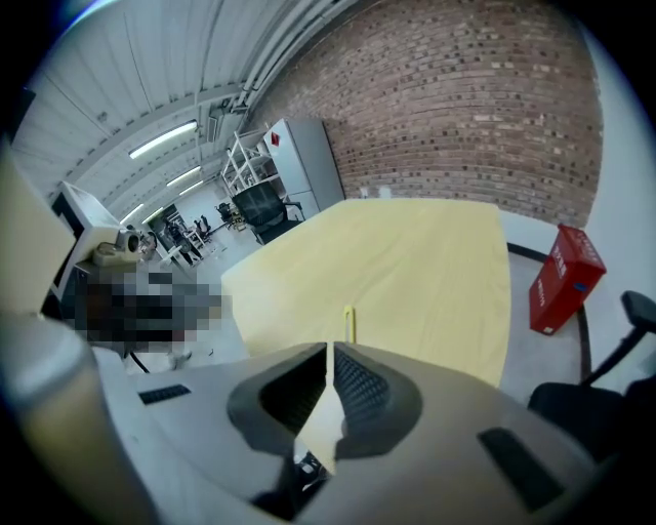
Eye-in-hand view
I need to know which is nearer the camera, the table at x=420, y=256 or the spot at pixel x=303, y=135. The table at x=420, y=256 is nearer.
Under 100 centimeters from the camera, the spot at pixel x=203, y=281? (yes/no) No
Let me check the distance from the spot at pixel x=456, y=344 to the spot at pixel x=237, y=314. Around 33.6 centimeters.
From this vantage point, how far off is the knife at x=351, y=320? I'd say 18.9 centimeters.
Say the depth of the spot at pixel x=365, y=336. Roughly 16.5 centimeters.
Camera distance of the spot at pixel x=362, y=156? 147.6 centimeters from the camera.
